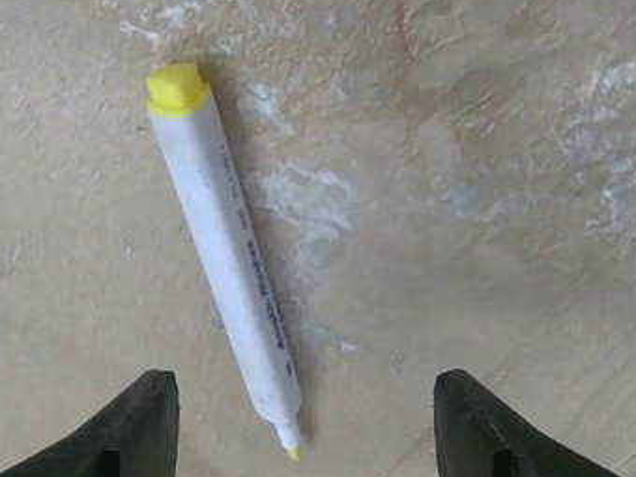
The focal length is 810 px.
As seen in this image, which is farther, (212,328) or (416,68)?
(212,328)

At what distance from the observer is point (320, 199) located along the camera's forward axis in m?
0.18

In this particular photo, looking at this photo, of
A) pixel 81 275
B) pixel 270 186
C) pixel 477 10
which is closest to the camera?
pixel 477 10

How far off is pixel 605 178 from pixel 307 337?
0.08m

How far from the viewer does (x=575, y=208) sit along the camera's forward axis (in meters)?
0.17

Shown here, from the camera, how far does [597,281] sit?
18.0 centimetres

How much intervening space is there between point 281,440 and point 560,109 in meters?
0.12

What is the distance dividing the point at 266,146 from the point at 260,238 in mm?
23

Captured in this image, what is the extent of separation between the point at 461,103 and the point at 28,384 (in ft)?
0.47

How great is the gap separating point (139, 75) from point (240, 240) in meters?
0.04

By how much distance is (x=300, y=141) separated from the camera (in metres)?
0.17

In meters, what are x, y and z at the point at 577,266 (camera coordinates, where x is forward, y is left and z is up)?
(0.178, -0.057, -0.006)

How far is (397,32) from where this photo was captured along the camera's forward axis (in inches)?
6.07

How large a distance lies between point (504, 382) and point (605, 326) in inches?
1.14

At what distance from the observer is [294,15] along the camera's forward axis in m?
0.15

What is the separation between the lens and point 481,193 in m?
0.17

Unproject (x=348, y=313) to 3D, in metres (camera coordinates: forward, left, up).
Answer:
(0.194, -0.007, -0.018)

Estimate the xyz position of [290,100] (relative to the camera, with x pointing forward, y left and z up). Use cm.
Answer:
(16.5, 0.5, 2.7)

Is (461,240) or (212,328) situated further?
(212,328)

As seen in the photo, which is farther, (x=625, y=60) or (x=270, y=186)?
(x=270, y=186)

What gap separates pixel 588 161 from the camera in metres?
0.16

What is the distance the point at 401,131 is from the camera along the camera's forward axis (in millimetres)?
165

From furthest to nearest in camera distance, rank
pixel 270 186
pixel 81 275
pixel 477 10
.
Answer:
pixel 81 275 → pixel 270 186 → pixel 477 10
